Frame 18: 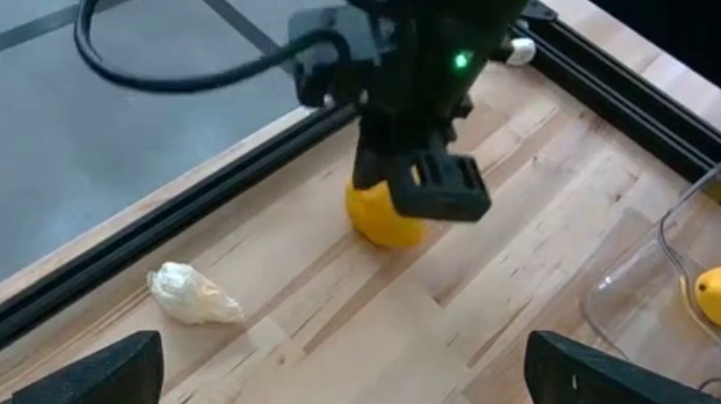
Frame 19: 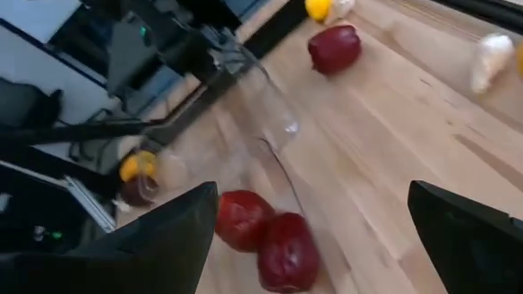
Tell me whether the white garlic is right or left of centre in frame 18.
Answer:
left
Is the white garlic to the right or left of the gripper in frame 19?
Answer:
right
